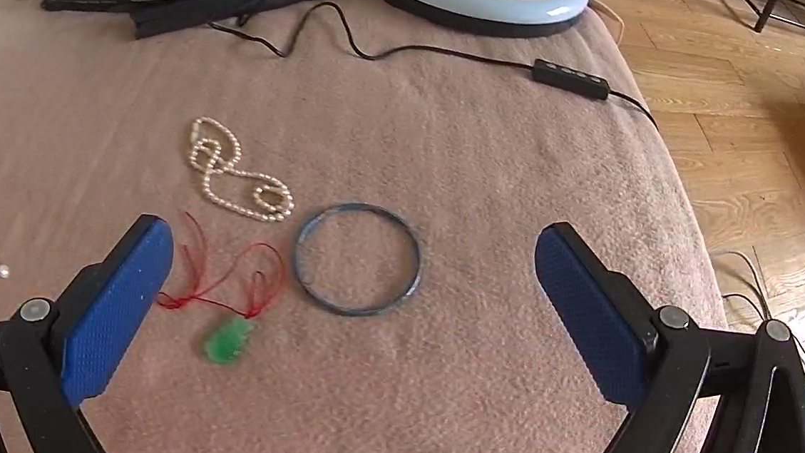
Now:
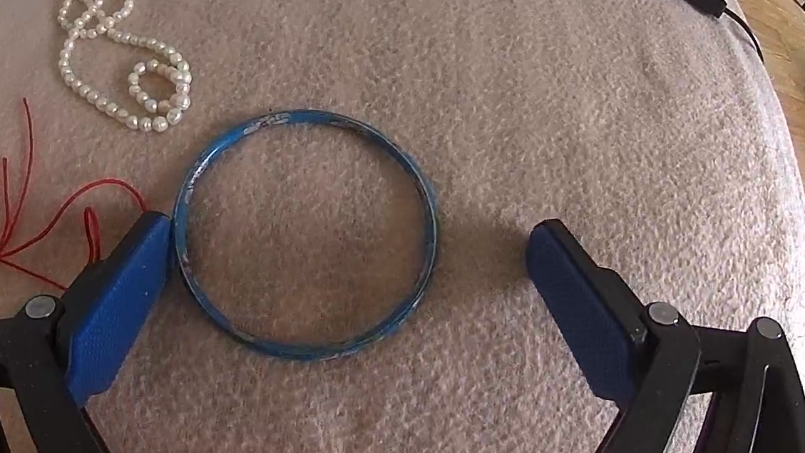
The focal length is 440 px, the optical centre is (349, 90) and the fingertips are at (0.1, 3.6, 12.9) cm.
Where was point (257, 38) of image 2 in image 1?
[320, 167]
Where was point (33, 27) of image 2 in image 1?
[171, 167]
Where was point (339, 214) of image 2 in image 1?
[377, 247]
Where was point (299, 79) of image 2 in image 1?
[346, 187]
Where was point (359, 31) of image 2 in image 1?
[372, 157]
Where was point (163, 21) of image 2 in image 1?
[262, 161]
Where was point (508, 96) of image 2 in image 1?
[454, 181]
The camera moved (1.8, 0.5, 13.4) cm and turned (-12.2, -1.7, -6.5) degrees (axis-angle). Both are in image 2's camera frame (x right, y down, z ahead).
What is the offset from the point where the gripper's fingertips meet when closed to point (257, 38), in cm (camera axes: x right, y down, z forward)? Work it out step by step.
In image 1: (320, 167)
Lens distortion: small
Without the rotation = (320, 167) rotated by (12.2, 1.7, 6.5) degrees = (330, 70)
Parallax in x = 330 - 257 = 73 px
Pixels from centre = 330 - 349 = -19 px
Depth = (focal length * move right - pixels from centre * move ahead) / parallax = (440 * 1.8 - (-19) * 13.4) / 73 = (792 - (-254.6)) / 73 = 1046.6 / 73 = 14.3 cm
Right of the camera = (x - centre x) * depth / focal length = (257 - 349) * 14.3 / 440 = -3.0 cm
Down from the camera = (y - centre y) * depth / focal length = (38 - 90) * 14.3 / 440 = -1.7 cm
Offset = (right, down, depth) - fingertips = (-3.0, -1.7, 14.3) - (0.1, 3.6, 12.9) = (-3.1, -5.3, 1.4) cm
Between the fingers? no
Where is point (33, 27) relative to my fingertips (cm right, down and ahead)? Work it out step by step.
In image 1: (171, 167)
Lens distortion: too large to triangulate
Depth ≈ 14.4 cm
Right of the camera ≈ -12.9 cm
Down from the camera ≈ -2.6 cm
Offset = (right, down, depth) - fingertips = (-12.9, -2.6, 14.4) - (0.1, 3.6, 12.9) = (-13.0, -6.2, 1.5) cm
Between the fingers? no
